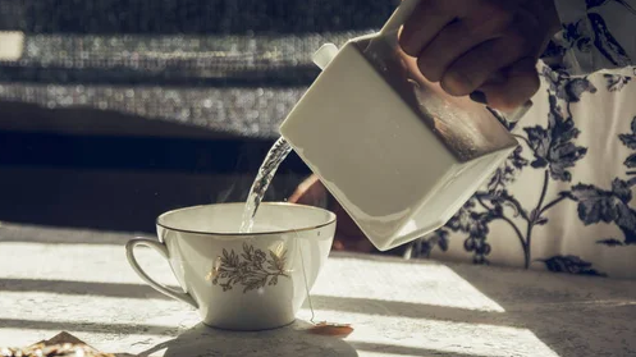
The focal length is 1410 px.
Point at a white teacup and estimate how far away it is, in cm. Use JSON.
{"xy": [242, 261], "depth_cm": 79.6}
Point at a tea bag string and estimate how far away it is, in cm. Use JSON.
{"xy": [305, 278], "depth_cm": 81.6}
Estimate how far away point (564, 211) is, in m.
1.00
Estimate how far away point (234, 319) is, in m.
0.82
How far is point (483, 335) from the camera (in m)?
0.81
